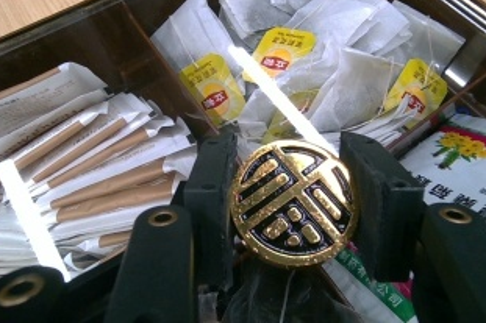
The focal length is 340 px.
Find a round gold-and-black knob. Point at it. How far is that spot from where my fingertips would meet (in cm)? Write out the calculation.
Where the fingertips would meet: at (285, 155), depth: about 11.2 cm
Round gold-and-black knob: at (296, 203), depth: about 8.1 cm
Ahead = object depth - fingertip depth = 8.1 - 11.2 = -3.1 cm
Right of the fingertips: about 0.0 cm
Down from the fingertips: about 1.0 cm
Straight-line distance = sqrt(ahead^2 + right^2 + down^2) = sqrt((-3.1)^2 + 0.0^2 + 1.0^2) = 3.3 cm
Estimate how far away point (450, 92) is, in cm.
17.1
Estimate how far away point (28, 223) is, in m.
0.121
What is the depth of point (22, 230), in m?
0.119
